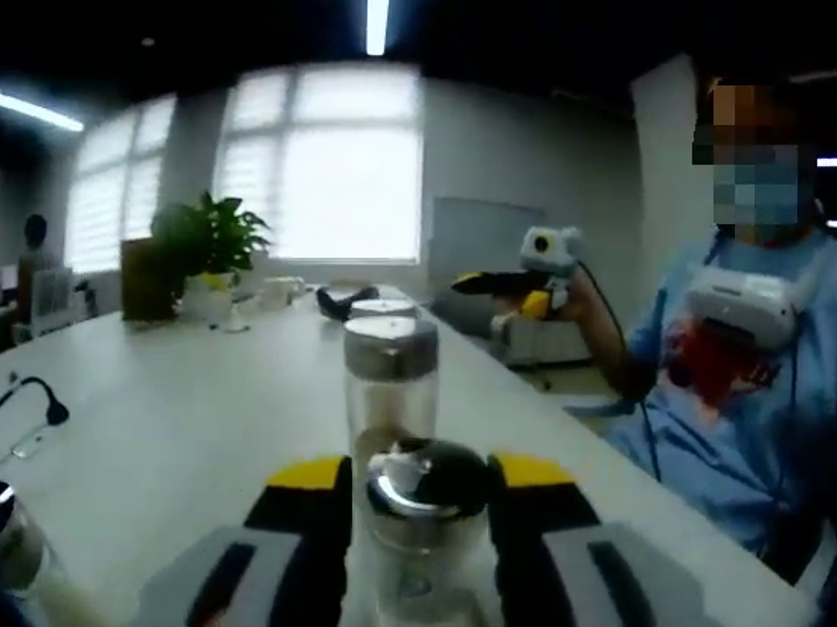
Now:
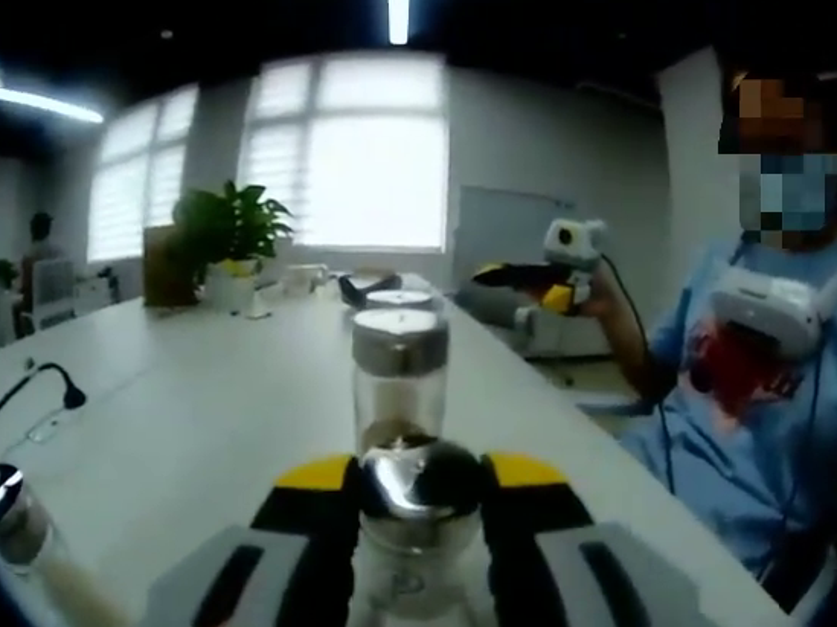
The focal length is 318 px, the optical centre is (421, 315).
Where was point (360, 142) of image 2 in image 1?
[335, 154]
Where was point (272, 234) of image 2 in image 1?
[248, 247]
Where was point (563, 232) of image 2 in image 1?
[539, 240]
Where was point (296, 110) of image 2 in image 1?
[273, 122]
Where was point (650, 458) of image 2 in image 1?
[634, 452]
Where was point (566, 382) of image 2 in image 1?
[545, 385]
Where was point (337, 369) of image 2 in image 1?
[317, 379]
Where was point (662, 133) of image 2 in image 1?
[635, 140]
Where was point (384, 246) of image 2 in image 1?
[360, 258]
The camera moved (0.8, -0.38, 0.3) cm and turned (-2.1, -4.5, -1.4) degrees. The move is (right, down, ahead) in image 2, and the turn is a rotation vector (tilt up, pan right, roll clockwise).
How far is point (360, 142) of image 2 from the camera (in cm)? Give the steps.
In image 1: (335, 154)
Lens distortion: too large to triangulate
Depth: about 224.2 cm
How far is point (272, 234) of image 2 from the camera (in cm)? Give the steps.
In image 1: (248, 247)
Lens distortion: too large to triangulate
Depth: about 87.5 cm
